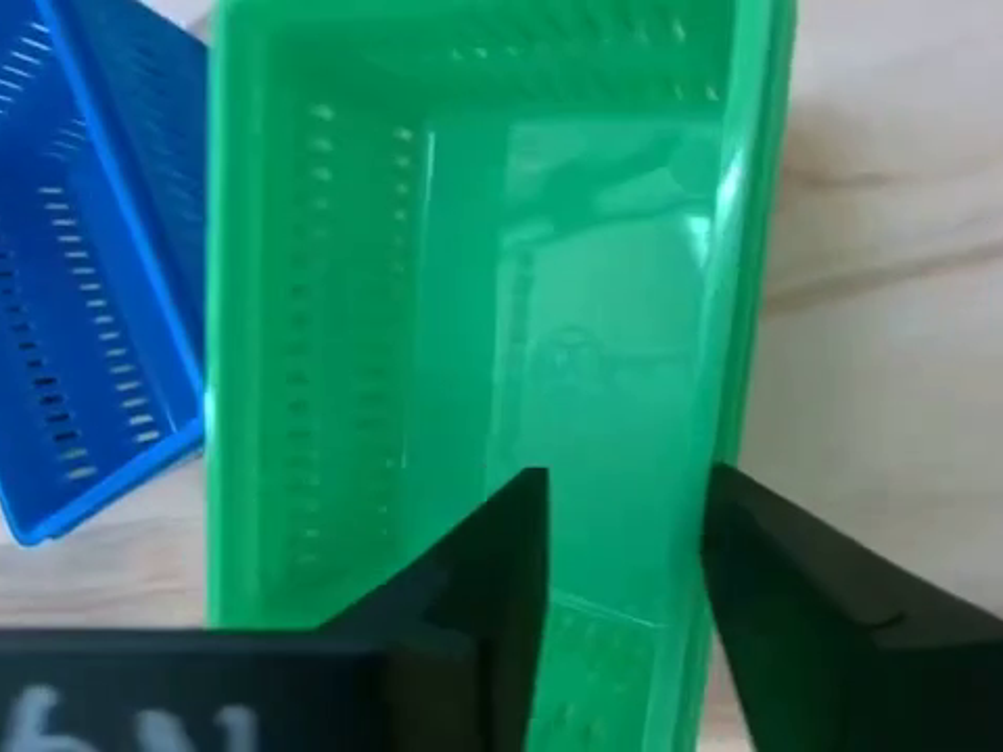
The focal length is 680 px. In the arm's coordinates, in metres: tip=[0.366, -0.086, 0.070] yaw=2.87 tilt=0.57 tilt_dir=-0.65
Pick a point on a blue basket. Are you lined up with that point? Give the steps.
Blue basket: at (44, 101)
Going straight down, the gripper lands at: (754, 412)
Offset right in the picture ≈ -0.239 m
Offset up in the picture ≈ 0.095 m
Picture right, in the arm's axes = (cos(yaw), sin(yaw)) = (cos(2.87), sin(2.87)) = (-0.963, 0.268)
Picture up, in the arm's axes = (-sin(yaw), cos(yaw)) = (-0.268, -0.963)
Move = offset right × picture right + offset up × picture up = -0.239 × (-0.963, 0.268) + 0.095 × (-0.268, -0.963) = (0.205, -0.156) m
Goal = tip + move = (0.366, -0.086) + (0.205, -0.156) = (0.571, -0.242) m
Distance to move = √(0.205² + (-0.156)²) = 0.258 m
Lined up (within 0.02 m)? 0.258 ≥ 0.02, so no
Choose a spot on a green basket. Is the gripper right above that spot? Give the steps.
Green basket: at (496, 159)
Going straight down, the gripper lands at: (754, 412)
Offset right in the picture ≈ -0.059 m
Offset up in the picture ≈ 0.063 m
Picture right, in the arm's axes = (cos(yaw), sin(yaw)) = (cos(2.87), sin(2.87)) = (-0.963, 0.268)
Picture up, in the arm's axes = (-sin(yaw), cos(yaw)) = (-0.268, -0.963)
Move = offset right × picture right + offset up × picture up = -0.059 × (-0.963, 0.268) + 0.063 × (-0.268, -0.963) = (0.040, -0.076) m
Goal = tip + move = (0.366, -0.086) + (0.040, -0.076) = (0.406, -0.162) m
Distance to move = √(0.040² + (-0.076)²) = 0.086 m
Lined up (within 0.02 m)? 0.086 ≥ 0.02, so no
